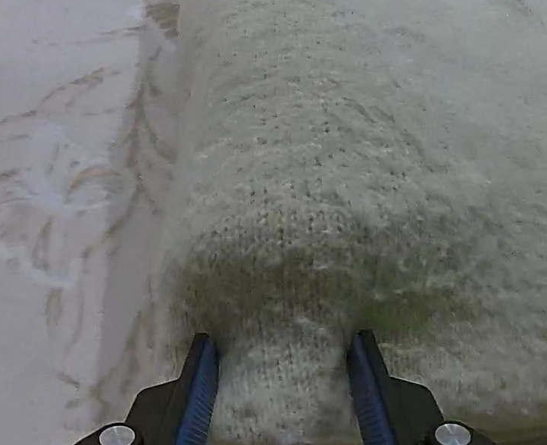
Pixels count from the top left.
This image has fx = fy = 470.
Query: The point at 274,321 — depth? (Unit: m) Use a full sentence.
Result: Along the camera's viewing axis, the point at 274,321 is 0.110 metres out.
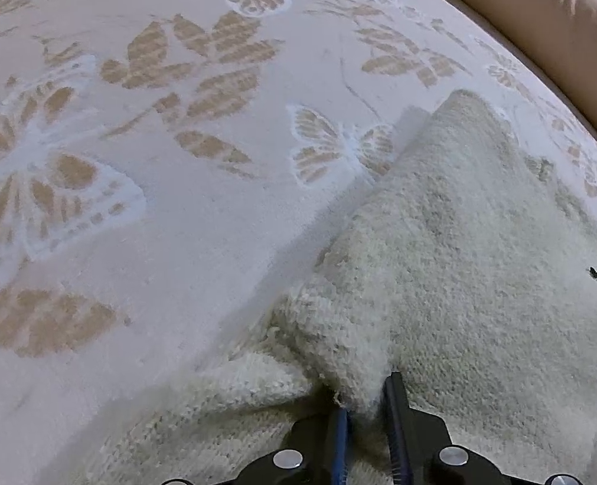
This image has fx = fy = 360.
Query: The point at 499,448 — depth? (Unit: m) Use a full sentence.
Result: Along the camera's viewing axis, the point at 499,448 is 0.105 metres out.
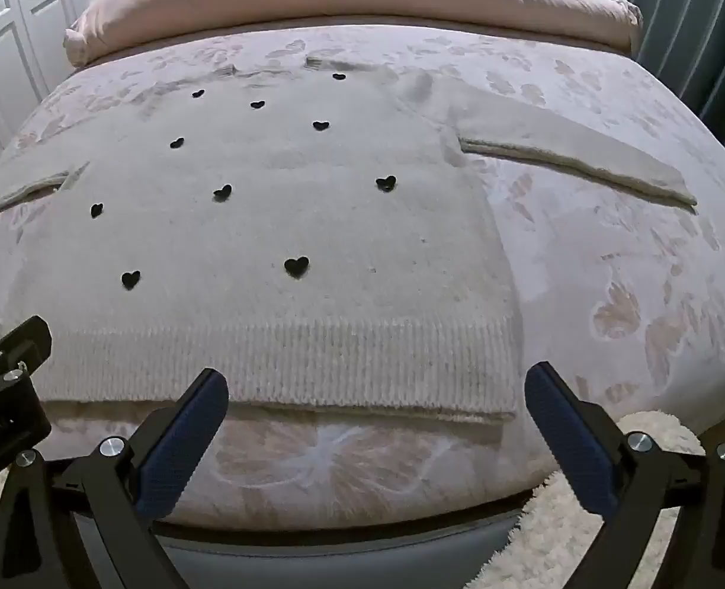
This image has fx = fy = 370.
Query: The point at 116,367 — depth? (Unit: m) Use a full sentence.
Result: Along the camera's viewing axis, the point at 116,367 is 0.222 metres out.
